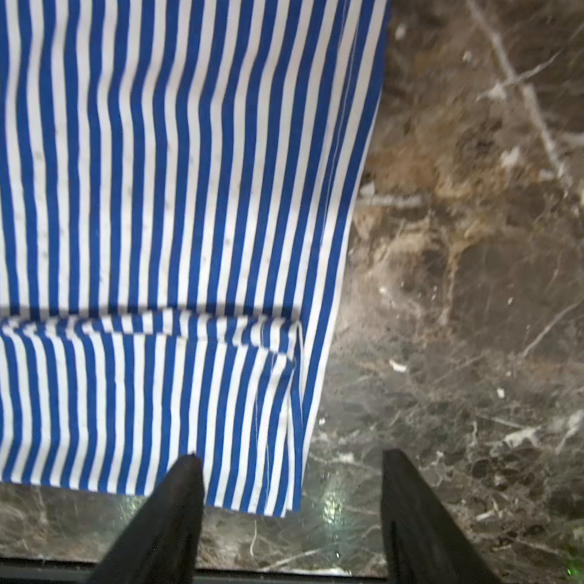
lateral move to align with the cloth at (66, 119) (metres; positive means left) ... +0.09
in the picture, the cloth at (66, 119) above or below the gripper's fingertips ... above
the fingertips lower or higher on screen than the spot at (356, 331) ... lower
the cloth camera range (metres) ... 0.16
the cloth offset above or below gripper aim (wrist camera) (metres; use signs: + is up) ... +0.07
